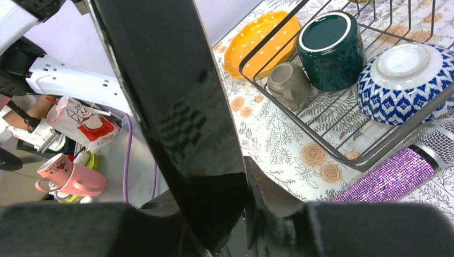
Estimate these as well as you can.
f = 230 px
Query: If someone blew on the dark teal mug from the side facing away from the middle of the photo, which way would it drift in the image, right or left?
Result: left
Query: Would tapping the dark teal mug from the right move it closer to the middle of the image?
Result: yes
